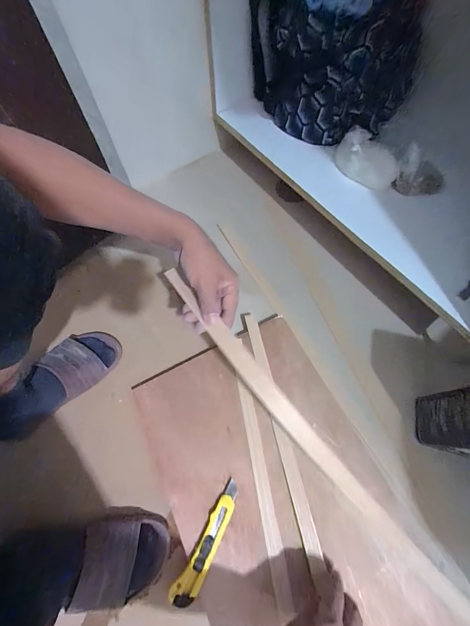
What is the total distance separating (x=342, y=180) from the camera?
617 mm

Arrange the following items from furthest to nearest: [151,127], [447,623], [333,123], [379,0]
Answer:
[151,127] > [333,123] > [379,0] > [447,623]

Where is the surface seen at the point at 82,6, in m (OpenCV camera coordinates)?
(-0.314, -0.629, 0.575)

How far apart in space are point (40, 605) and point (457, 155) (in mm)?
886

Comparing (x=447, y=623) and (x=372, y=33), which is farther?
(x=372, y=33)

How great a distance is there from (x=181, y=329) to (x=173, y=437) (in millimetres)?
233

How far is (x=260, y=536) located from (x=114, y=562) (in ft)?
0.719

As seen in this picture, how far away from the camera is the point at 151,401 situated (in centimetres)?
50.9

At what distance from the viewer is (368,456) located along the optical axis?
473 millimetres

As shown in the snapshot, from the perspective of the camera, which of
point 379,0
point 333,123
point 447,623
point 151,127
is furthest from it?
point 151,127

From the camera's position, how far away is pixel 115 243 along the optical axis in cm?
67.6

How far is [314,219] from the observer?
70.1cm

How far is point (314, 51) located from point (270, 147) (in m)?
0.203

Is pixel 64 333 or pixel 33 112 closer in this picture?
pixel 33 112

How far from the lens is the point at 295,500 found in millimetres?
435

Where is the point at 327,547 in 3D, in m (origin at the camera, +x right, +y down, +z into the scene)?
(0.142, 0.361, 0.410)

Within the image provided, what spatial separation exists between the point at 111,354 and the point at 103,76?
2.346 feet

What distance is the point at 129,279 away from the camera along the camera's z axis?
63.0cm

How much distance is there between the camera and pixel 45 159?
0.947ft

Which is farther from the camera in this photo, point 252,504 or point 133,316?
point 133,316

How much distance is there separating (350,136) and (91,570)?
857 mm

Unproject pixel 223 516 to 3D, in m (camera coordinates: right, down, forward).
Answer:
(-0.019, 0.317, 0.417)

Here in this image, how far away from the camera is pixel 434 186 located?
0.553 m
